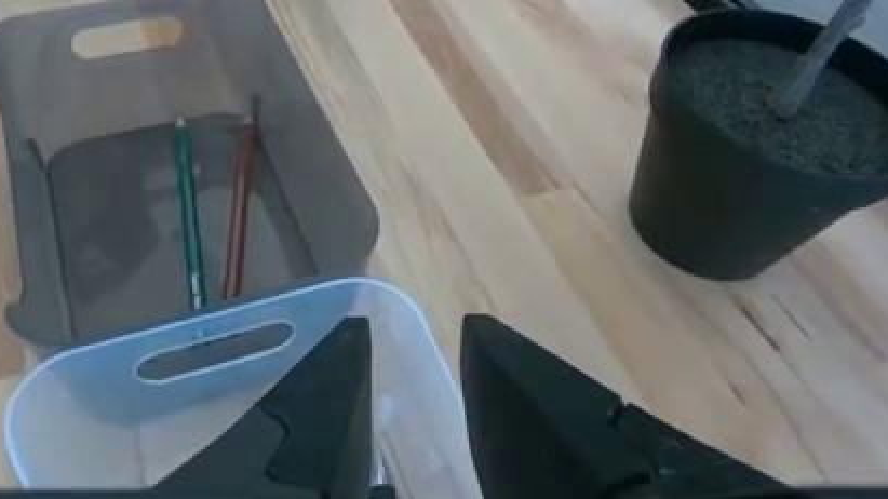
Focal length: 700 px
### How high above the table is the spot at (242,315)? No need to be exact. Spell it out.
eight centimetres

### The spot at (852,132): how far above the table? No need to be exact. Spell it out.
eight centimetres

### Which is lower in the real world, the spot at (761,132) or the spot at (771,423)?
the spot at (771,423)

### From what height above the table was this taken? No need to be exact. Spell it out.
twenty-nine centimetres

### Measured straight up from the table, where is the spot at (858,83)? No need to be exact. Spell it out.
nine centimetres

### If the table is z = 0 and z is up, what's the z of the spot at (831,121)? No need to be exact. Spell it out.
eight centimetres

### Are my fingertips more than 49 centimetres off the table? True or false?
false

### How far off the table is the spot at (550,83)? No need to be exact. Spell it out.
zero centimetres

